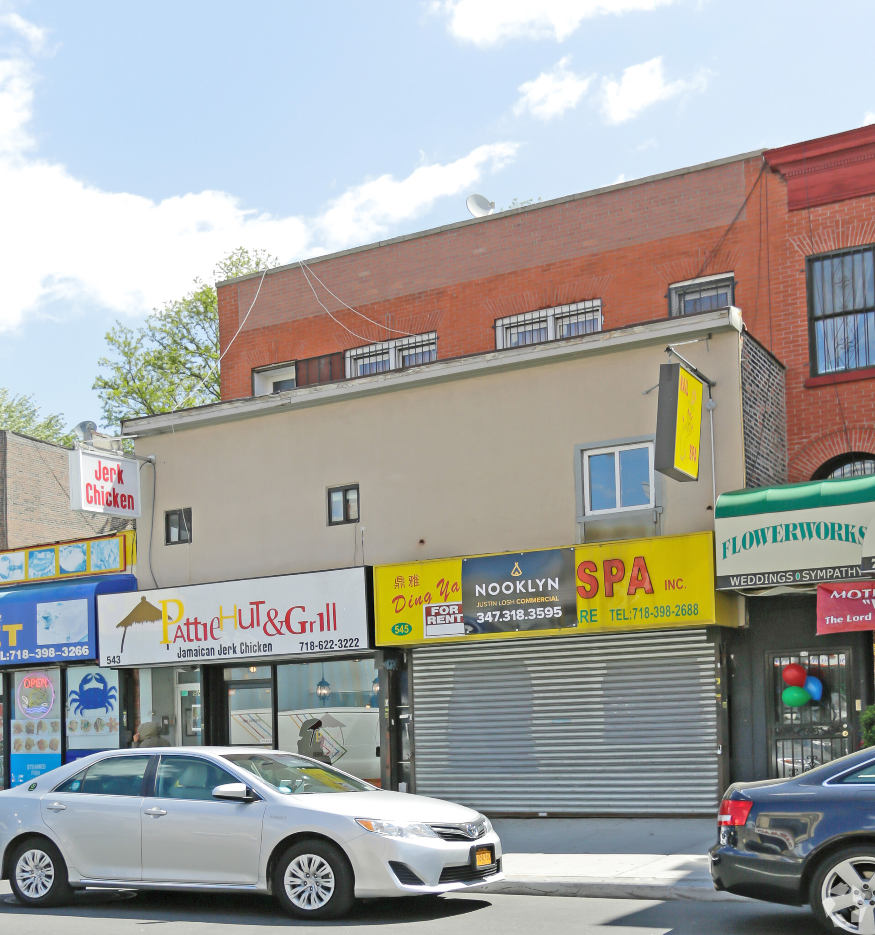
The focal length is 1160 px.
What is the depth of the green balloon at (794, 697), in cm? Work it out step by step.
Edges: (781, 696), (811, 696)
Actual size ≈ 37.5 cm
Size in the image = 811 - 781 = 30 px
Depth = focal length × actual size / size in the image = 1160 × 37.5 / 30 = 1450.0 cm
